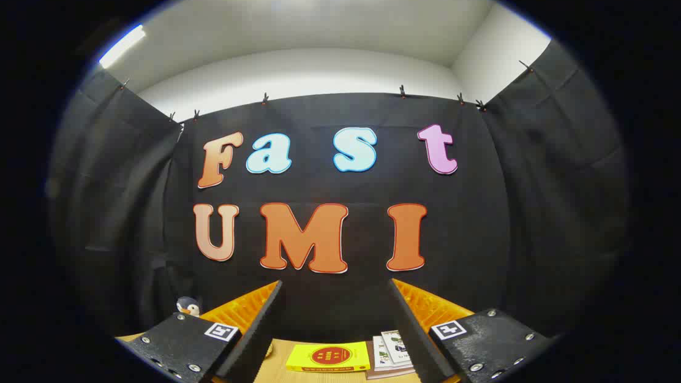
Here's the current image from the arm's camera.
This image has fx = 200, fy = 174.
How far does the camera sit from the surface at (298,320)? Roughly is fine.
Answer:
Its depth is about 0.69 metres.
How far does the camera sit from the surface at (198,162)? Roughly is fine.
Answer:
Its depth is about 0.94 metres.
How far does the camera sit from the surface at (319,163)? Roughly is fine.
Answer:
Its depth is about 0.87 metres.
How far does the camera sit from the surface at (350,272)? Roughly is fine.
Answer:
Its depth is about 0.74 metres.
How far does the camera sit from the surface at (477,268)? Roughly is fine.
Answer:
Its depth is about 0.69 metres.
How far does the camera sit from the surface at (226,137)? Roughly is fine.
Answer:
Its depth is about 0.96 metres.
